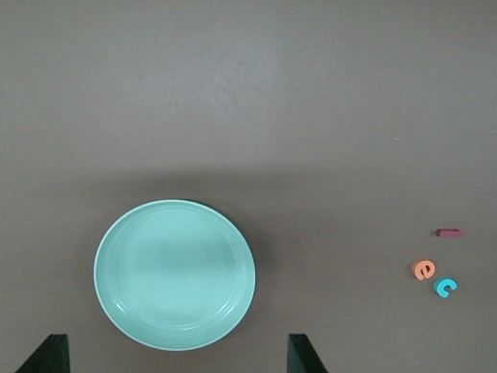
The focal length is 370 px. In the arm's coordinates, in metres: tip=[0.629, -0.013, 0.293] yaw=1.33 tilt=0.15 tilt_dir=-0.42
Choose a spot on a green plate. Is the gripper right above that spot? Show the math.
Green plate: pixel (175, 267)
Going straight down, the gripper lands at: (200, 196)
Gap right in the picture ≈ -0.033 m
Gap up in the picture ≈ -0.089 m
Picture right, in the arm's axes = (cos(yaw), sin(yaw)) = (cos(1.33), sin(1.33)) = (0.238, 0.971)
Picture up, in the arm's axes = (-sin(yaw), cos(yaw)) = (-0.971, 0.238)
Move = gap right * picture right + gap up * picture up = -0.033 * (0.238, 0.971) + (-0.089) * (-0.971, 0.238) = (0.079, -0.053) m
Target = tip + move = (0.629, -0.013) + (0.079, -0.053) = (0.708, -0.066) m
Distance to move = sqrt(0.079^2 + (-0.053)^2) = 0.095 m
Lined up (within 0.02 m)? 0.095 >= 0.02, so no
